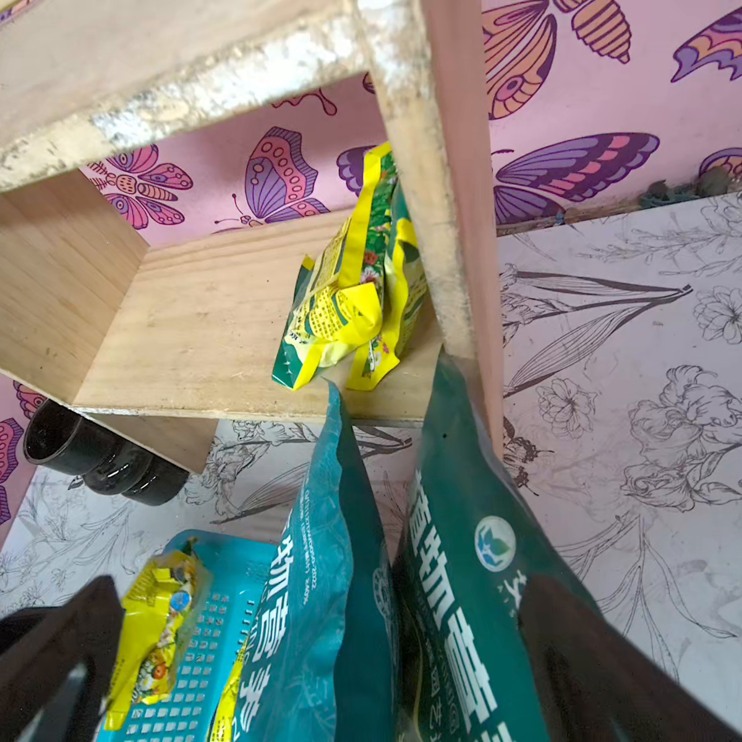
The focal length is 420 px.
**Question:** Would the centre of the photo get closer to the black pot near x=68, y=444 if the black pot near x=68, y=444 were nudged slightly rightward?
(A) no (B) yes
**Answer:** (B)

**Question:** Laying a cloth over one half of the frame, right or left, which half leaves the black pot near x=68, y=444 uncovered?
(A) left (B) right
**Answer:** (B)

